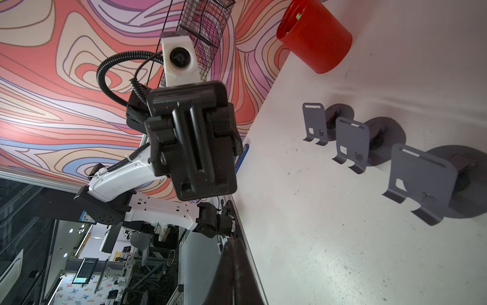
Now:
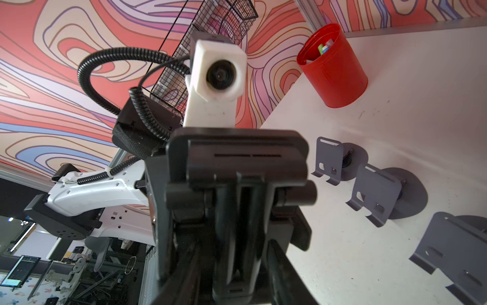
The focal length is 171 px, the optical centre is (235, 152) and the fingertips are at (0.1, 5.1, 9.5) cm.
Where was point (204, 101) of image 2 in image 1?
[174, 77]
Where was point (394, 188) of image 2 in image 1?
[365, 135]
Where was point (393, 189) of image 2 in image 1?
[365, 136]
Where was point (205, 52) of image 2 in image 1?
[164, 45]
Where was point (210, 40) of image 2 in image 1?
[169, 36]
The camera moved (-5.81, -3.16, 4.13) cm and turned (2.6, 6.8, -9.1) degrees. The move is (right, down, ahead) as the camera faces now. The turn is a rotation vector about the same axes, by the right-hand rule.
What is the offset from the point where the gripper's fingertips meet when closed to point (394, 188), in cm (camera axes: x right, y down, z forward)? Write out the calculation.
Same point in image 1: (365, 135)
Lens distortion: small
Without the rotation = (365, 135) rotated by (-2.6, -6.8, 9.1) degrees = (336, 161)
Shift in x = 336 − 394 = -58 px
Pixels from centre = 336 − 235 = 101 px
Depth = (focal length × move right − pixels from centre × move ahead) / shift = (171 × (-5.81) − 101 × 4.13) / (-58) = (-993.51 − 417.13) / (-58) = -1410.64 / (-58) = 24.3 cm
Right of the camera ≈ 22.7 cm
Down from the camera ≈ 4.9 cm
From the fingertips = (right, down, depth) − fingertips = (22.7, 4.9, 24.3) − (0.1, 5.1, 9.5) = (22.6, -0.2, 14.8) cm
Between the fingers? no
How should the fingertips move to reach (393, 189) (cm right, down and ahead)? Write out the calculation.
Same point in image 1: (365, 136)
Lens distortion: small
Without the rotation = (365, 136) rotated by (-2.6, -6.8, 9.1) degrees = (336, 162)
Shift in x = 336 − 393 = -57 px
Pixels from centre = 336 − 235 = 101 px
Depth = (focal length × move right − pixels from centre × move ahead) / shift = (171 × (-5.81) − 101 × 4.13) / (-57) = (-993.51 − 417.13) / (-57) = -1410.64 / (-57) = 24.7 cm
Right of the camera ≈ 23.0 cm
Down from the camera ≈ 5.1 cm
From the fingertips = (right, down, depth) − fingertips = (23.0, 5.1, 24.7) − (0.1, 5.1, 9.5) = (22.9, 0.0, 15.2) cm
Between the fingers? no
